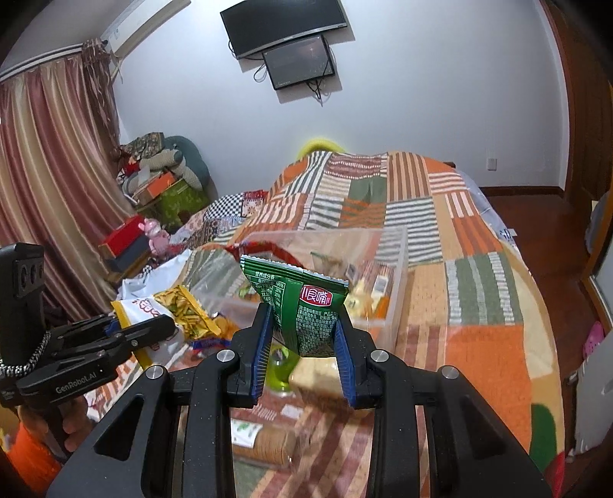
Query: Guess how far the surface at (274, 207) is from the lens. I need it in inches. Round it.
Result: 26
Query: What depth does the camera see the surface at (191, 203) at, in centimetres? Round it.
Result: 161
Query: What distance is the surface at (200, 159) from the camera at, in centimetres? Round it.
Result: 159
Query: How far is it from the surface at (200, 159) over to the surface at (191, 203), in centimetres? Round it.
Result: 34
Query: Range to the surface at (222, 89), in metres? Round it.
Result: 1.30
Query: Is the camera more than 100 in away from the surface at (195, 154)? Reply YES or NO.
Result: NO
